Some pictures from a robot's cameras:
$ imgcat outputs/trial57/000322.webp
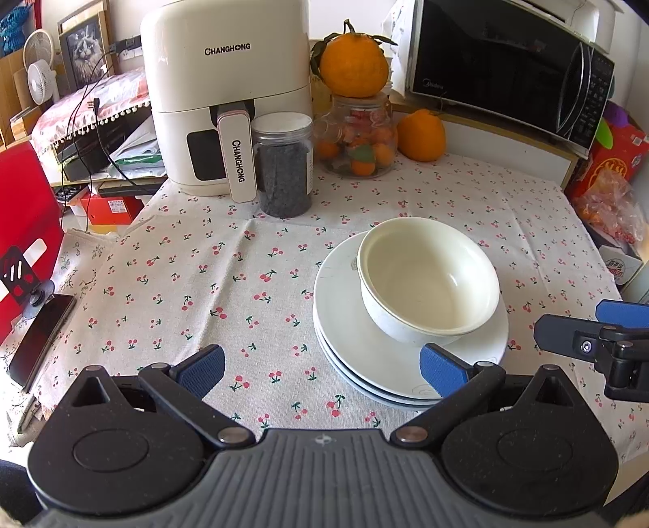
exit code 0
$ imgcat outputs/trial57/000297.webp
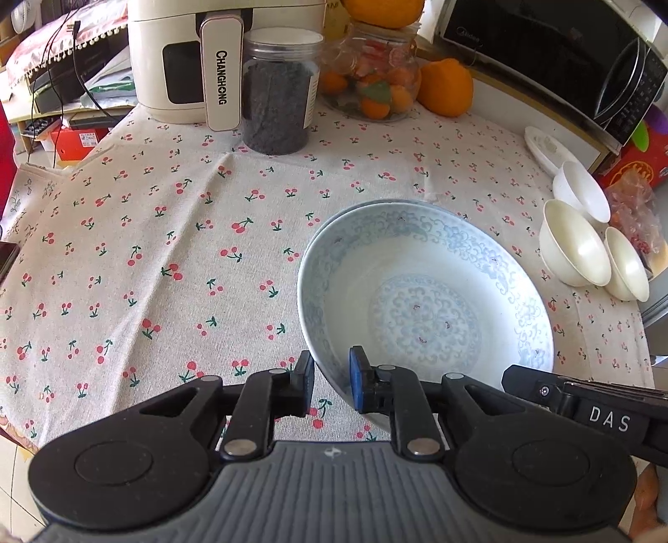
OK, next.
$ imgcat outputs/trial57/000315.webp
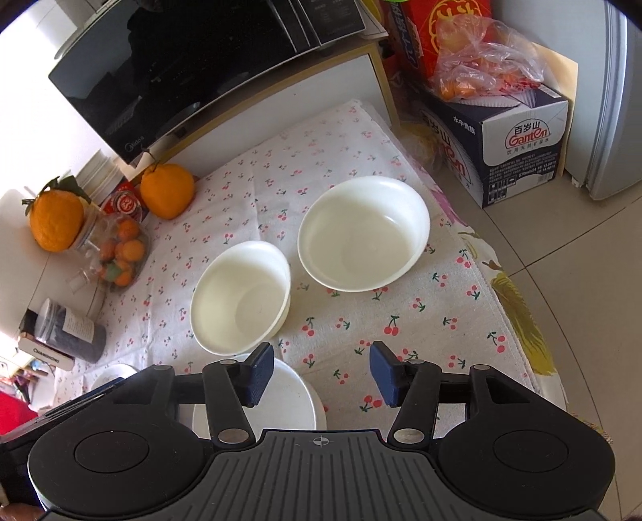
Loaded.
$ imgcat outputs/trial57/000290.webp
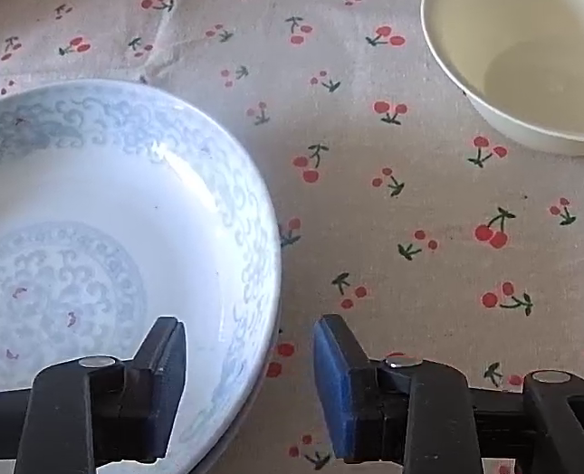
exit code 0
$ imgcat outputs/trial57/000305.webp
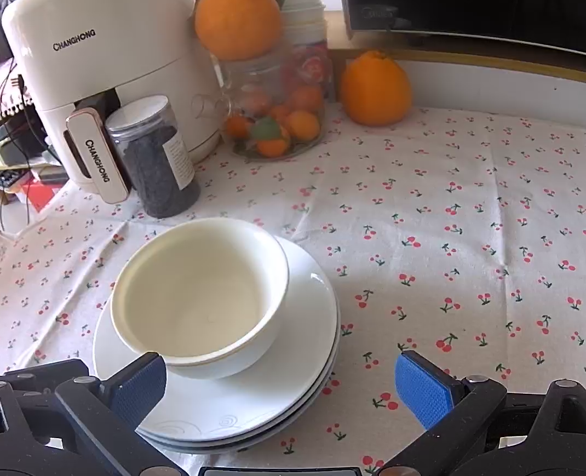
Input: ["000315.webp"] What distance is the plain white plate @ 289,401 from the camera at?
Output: 240 millimeters
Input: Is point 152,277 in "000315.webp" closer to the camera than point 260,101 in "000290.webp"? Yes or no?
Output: No
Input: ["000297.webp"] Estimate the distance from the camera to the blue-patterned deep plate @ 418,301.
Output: 205 millimeters
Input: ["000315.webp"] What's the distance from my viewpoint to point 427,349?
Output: 221 millimeters
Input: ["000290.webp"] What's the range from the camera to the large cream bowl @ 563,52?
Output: 276 millimeters
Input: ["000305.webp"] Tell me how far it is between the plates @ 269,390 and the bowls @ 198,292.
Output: 88 millimeters
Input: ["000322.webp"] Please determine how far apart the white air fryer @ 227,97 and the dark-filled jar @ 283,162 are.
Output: 112 millimeters
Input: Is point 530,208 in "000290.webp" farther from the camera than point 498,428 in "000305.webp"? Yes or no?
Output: Yes
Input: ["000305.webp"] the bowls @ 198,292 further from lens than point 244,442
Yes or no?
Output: Yes
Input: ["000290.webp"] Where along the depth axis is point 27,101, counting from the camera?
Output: 254 millimeters
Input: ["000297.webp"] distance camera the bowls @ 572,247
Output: 299 millimeters
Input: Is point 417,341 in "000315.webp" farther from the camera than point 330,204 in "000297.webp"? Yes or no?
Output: No
